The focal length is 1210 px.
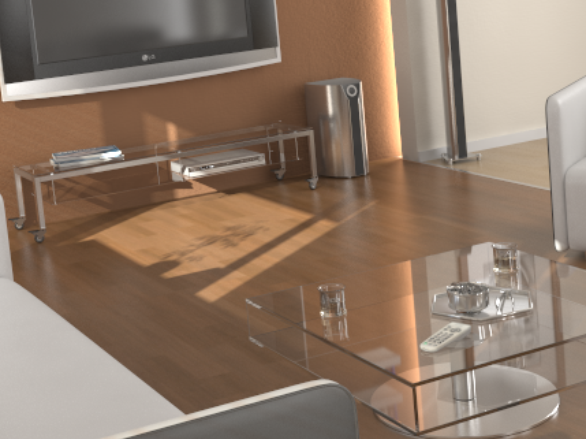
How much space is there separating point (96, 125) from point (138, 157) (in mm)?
463

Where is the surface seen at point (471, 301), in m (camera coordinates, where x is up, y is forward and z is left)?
(-0.22, 3.30, -0.48)

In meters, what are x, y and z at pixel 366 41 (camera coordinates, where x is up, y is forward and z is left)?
(1.05, 7.10, -0.44)

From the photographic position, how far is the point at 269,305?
3575 millimetres

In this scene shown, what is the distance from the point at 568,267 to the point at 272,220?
246cm

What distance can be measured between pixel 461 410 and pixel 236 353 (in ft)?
4.09

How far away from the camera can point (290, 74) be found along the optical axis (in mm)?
6903

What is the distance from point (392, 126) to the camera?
728 centimetres

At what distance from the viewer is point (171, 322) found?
4.51 metres

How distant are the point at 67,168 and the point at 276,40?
4.89 feet

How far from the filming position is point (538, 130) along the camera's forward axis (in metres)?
7.46

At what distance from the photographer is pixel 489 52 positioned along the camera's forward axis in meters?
7.22

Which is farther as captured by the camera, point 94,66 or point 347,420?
point 94,66

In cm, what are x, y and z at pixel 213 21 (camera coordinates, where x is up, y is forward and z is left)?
(108, 653, 43)

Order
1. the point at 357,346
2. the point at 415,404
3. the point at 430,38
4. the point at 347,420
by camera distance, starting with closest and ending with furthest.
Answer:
the point at 347,420, the point at 415,404, the point at 357,346, the point at 430,38

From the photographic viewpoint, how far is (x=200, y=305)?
4.68 m

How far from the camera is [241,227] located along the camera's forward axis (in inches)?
231

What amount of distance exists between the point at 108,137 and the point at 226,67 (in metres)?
0.75

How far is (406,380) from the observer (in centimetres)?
290

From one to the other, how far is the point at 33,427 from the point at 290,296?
1196mm

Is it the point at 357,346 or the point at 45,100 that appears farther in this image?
the point at 45,100

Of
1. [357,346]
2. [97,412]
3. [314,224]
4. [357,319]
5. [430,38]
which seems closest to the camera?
[97,412]

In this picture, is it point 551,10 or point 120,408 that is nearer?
point 120,408
